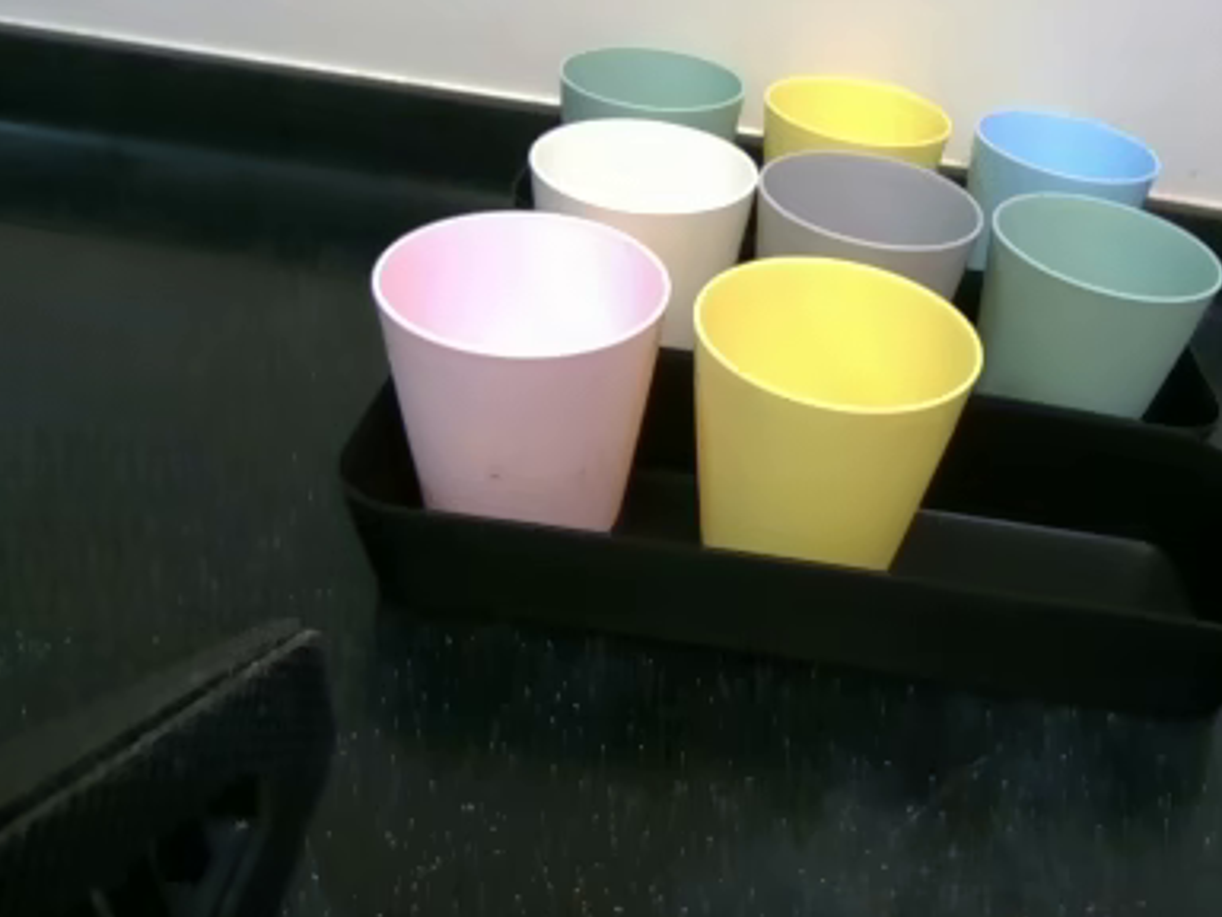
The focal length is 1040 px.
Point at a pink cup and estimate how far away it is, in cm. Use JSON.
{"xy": [523, 294], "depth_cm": 30.2}
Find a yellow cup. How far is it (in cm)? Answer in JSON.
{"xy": [835, 348], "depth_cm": 30.1}
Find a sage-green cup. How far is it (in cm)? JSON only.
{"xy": [1118, 326], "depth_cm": 31.9}
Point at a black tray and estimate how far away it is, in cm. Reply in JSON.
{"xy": [1102, 495], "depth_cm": 34.1}
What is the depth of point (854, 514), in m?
0.27
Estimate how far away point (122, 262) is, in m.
0.41
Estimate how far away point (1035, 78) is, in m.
0.46
